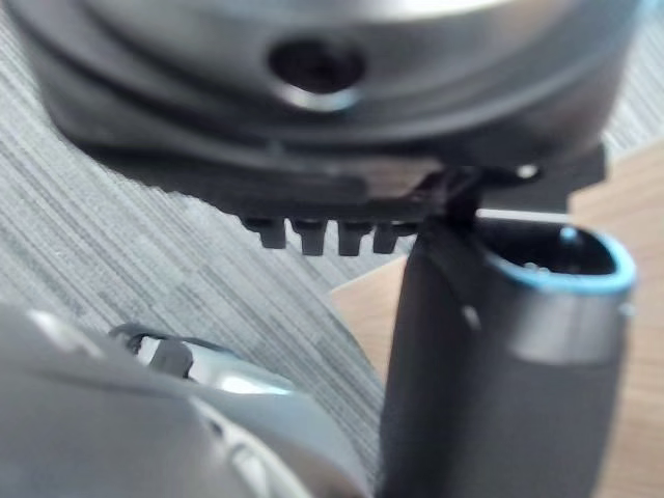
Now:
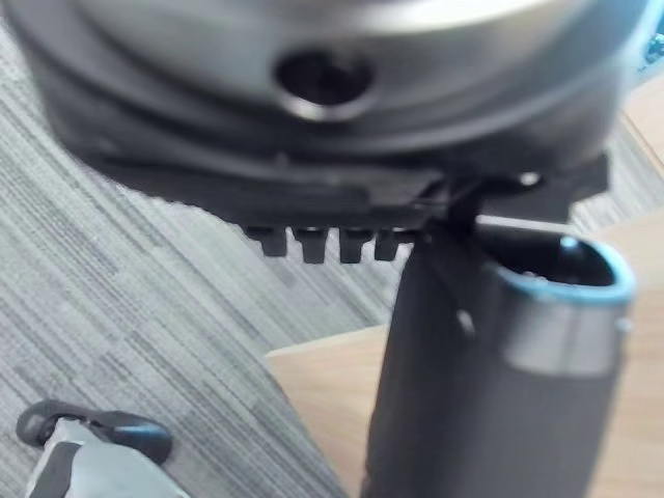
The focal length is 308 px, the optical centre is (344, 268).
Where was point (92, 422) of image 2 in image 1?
[174, 344]
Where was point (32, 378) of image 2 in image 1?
[115, 303]
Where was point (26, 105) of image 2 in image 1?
hidden
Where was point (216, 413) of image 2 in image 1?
[283, 346]
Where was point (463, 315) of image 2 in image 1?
on the gripper
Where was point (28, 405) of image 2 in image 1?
[112, 327]
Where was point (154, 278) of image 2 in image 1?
[220, 216]
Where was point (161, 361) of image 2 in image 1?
[231, 294]
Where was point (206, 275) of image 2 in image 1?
hidden
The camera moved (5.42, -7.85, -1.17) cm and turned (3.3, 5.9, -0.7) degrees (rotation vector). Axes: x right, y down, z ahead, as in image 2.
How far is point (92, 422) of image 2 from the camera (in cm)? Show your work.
Same point in image 1: (174, 344)
Lens distortion: small
Without the rotation = (174, 344) rotated by (-3.3, -5.9, 0.7) degrees = (125, 366)
Shift in y = 366 - 422 = -56 px
Pixels from centre = 366 - 268 = 98 px
Depth = (focal length * move down - pixels from centre * move ahead) / shift = (308 * (-7.85) - 98 * (-1.17)) / (-56) = (-2417.8 - (-114.66)) / (-56) = -2303.14 / (-56) = 41.1 cm
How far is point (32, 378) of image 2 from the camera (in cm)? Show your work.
Same point in image 1: (115, 303)
Lens distortion: small
Without the rotation = (115, 303) rotated by (-3.3, -5.9, 0.7) degrees = (59, 322)
Shift in y = 322 - 378 = -56 px
Pixels from centre = 322 - 268 = 54 px
Depth = (focal length * move down - pixels from centre * move ahead) / shift = (308 * (-7.85) - 54 * (-1.17)) / (-56) = (-2417.8 - (-63.18)) / (-56) = -2354.62 / (-56) = 42.0 cm
